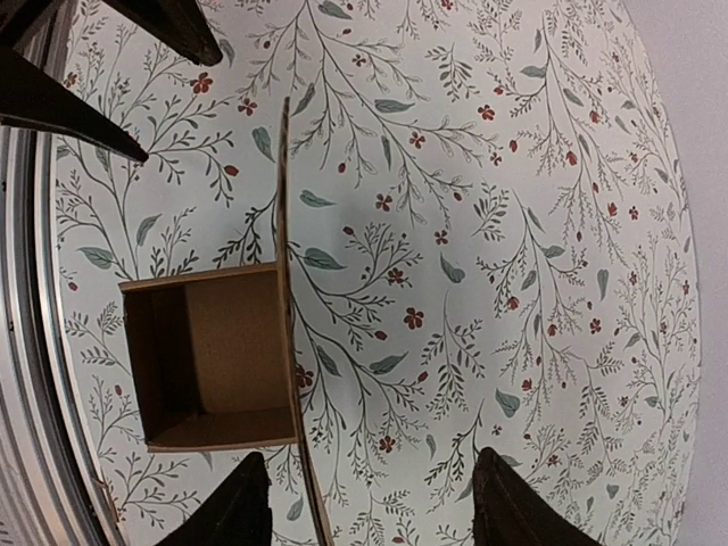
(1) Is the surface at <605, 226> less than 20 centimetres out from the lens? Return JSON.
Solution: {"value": false}
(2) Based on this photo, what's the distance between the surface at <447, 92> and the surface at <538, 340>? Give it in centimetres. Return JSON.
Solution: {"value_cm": 23.8}
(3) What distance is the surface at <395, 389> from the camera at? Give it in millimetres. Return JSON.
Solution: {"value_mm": 295}
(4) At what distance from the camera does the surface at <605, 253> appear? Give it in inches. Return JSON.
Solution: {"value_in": 13.8}
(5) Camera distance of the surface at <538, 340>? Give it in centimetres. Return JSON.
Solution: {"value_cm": 32.7}
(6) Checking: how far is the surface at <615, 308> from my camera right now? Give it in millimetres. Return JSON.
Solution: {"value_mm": 352}
